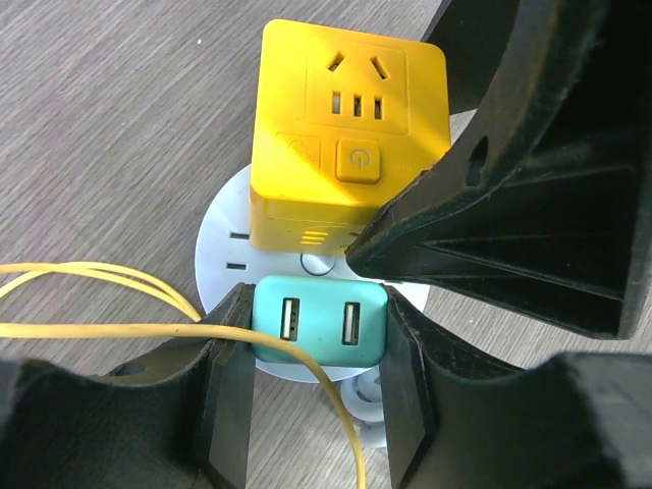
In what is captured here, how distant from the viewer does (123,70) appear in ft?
0.633

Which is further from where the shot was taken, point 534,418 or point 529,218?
point 529,218

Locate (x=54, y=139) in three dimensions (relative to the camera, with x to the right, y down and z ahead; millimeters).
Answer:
(-125, -49, 182)

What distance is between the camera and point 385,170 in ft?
0.374

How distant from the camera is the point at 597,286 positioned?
3.34 inches

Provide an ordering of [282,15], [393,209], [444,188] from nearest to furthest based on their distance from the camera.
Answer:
[444,188] < [393,209] < [282,15]

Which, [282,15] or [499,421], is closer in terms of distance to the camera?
[499,421]

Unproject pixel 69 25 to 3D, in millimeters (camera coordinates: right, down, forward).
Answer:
(-124, -106, 191)

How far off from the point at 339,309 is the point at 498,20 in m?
0.103

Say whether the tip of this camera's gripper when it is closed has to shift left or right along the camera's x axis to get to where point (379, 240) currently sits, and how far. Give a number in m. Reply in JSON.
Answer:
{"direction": "right", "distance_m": 0.018}

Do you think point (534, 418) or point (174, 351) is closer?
point (534, 418)

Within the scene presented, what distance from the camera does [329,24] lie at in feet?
0.723

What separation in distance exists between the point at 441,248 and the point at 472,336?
12.0 centimetres

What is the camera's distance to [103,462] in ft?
0.154

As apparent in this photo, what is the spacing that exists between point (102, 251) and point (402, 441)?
0.152 metres

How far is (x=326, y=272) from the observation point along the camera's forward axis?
0.166 metres

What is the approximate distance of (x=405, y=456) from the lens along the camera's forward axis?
91 mm

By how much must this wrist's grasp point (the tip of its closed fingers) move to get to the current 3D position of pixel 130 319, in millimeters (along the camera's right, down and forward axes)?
(-84, 14, 28)

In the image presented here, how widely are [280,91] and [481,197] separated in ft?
0.221

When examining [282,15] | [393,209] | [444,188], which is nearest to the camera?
[444,188]

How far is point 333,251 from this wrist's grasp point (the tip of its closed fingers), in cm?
1.9

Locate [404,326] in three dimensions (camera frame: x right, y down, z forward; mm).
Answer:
(20, 20, 101)

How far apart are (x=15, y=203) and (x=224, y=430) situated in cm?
15.5

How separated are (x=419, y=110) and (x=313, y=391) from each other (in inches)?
5.26

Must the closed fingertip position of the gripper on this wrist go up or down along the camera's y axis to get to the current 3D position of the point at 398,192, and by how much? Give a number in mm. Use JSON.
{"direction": "up", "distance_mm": 34}

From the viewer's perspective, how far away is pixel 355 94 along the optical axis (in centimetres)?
11.7

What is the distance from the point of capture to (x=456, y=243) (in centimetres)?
10.6
